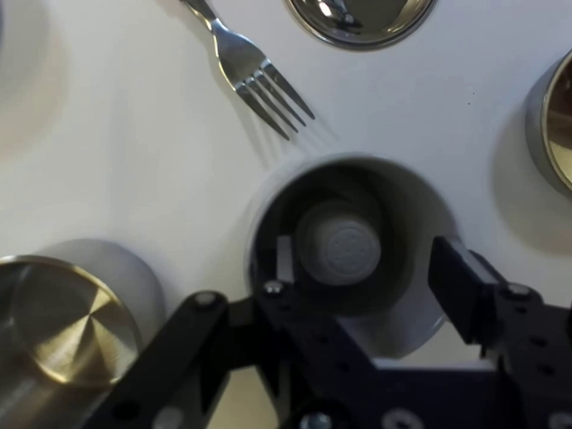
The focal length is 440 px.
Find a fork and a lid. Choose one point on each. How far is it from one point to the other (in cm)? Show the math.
Fork: at (248, 69), depth ≈ 24.0 cm
Lid: at (360, 24), depth ≈ 24.0 cm
Offset across the image ≈ 6.6 cm
Depth offset = 24.0 − 24.0 = 0.0 cm
Total distance = √(offset across the image² + depth offset²) = √(6.6² + 0.0²) = 6.6 cm
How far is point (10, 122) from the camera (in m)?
0.24
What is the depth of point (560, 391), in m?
0.08
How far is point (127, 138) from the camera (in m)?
0.24
